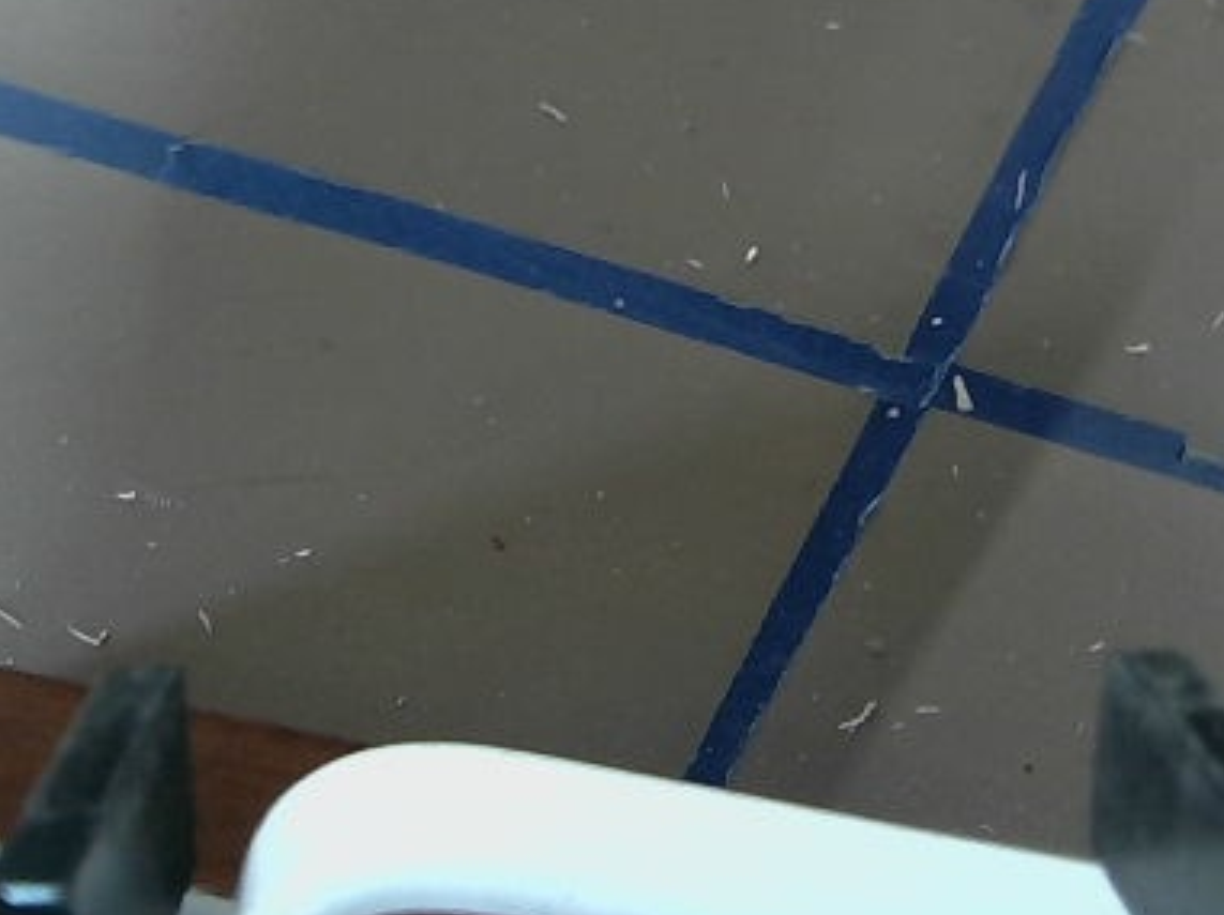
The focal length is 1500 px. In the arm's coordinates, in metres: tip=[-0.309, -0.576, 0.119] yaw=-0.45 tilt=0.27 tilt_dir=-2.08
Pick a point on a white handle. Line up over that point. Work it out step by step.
White handle: at (534, 842)
Where the gripper would land: (616, 213)
Offset right in the picture ≈ -0.011 m
Offset up in the picture ≈ -0.012 m
Picture right, in the arm's axes = (cos(yaw), sin(yaw)) = (cos(-0.45), sin(-0.45)) = (0.900, -0.435)
Picture up, in the arm's axes = (-sin(yaw), cos(yaw)) = (0.435, 0.900)
Move = offset right · picture right + offset up · picture up = -0.011 · (0.900, -0.435) + (-0.012) · (0.435, 0.900) = (-0.015, -0.006) m
New position = tip + move = (-0.309, -0.576) + (-0.015, -0.006) = (-0.324, -0.582) m
Distance to move = √((-0.015)² + (-0.006)²) = 0.016 m
Lined up already (within 0.02 m)? 0.016 < 0.02, so yes
